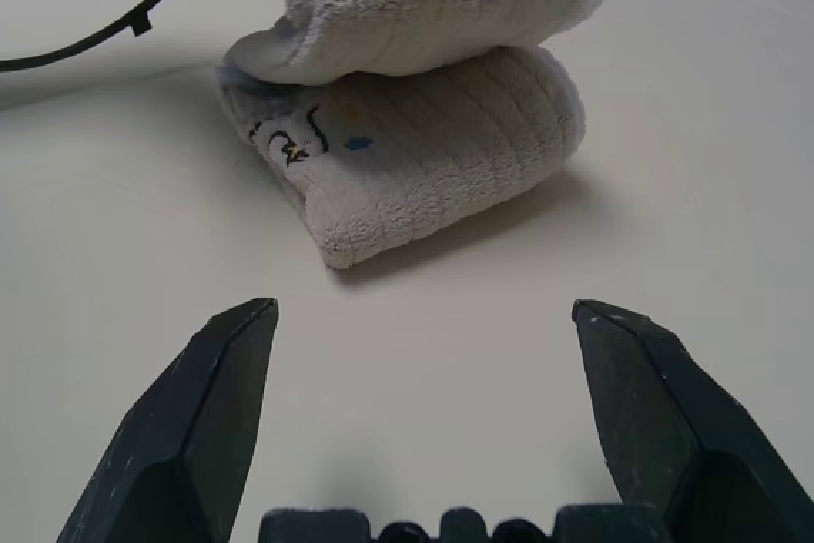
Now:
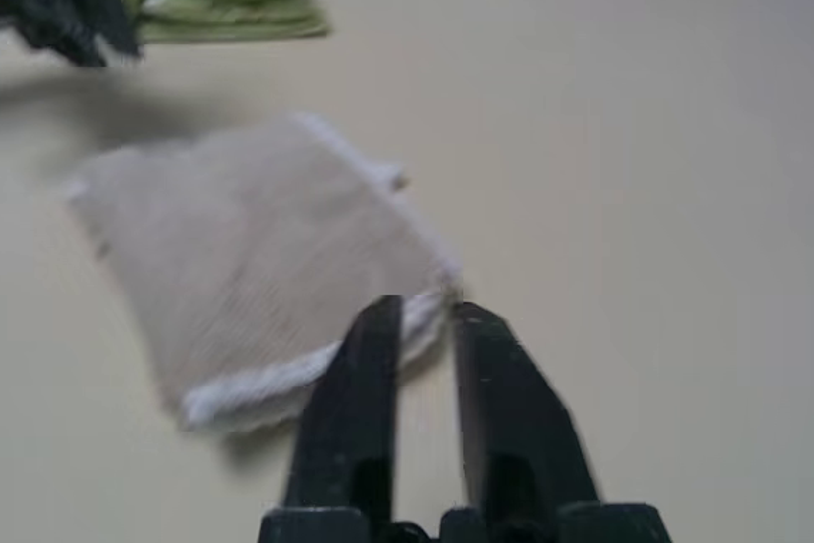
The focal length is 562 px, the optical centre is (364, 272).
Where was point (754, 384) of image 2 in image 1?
out of view
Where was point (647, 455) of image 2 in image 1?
[794, 353]
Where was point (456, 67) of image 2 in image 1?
out of view
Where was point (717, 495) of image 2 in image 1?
out of view
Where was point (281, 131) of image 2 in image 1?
hidden
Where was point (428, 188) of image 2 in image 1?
hidden
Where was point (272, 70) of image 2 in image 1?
out of view
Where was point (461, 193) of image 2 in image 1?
hidden
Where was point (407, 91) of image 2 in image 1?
hidden
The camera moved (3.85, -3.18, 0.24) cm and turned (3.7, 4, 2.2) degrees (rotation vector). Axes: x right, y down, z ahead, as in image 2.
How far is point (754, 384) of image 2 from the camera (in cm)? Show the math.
Same point in image 1: out of view, so can't triangulate
Depth by eye ~ 23.9 cm
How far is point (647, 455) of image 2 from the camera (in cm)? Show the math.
Same point in image 1: (794, 353)
Lens distortion: small
Without the rotation = (794, 353) rotated by (-3.7, -4, -2.2) degrees = (742, 370)
Disparity in x = 742 - 647 = 95 px
Pixels from centre = 742 - 364 = 378 px
Depth = (focal length * move right - pixels from centre * move ahead) / disparity = (562 * 3.85 - 378 * 0.24) / 95 = (2163.7 - 90.72) / 95 = 2072.98 / 95 = 21.8 cm
